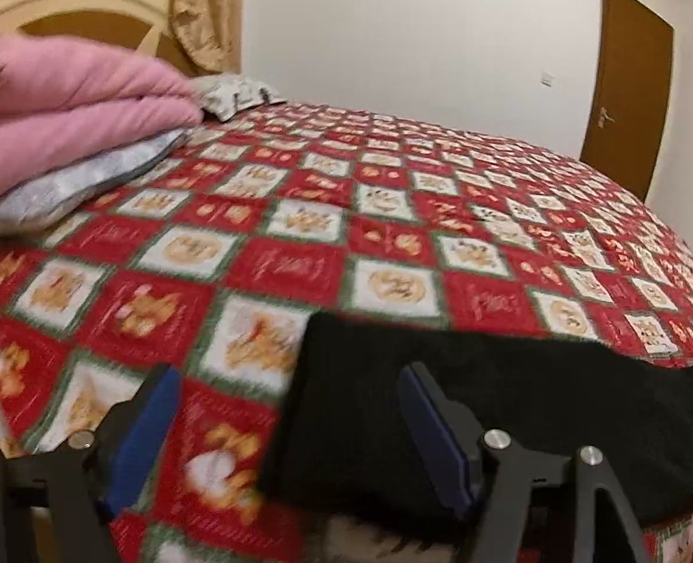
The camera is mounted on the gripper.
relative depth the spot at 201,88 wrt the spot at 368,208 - 402 mm
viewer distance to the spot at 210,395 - 205 mm
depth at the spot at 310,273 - 321 mm
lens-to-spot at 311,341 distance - 239 mm
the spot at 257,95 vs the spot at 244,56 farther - the spot at 244,56
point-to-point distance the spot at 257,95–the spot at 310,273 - 1072 mm
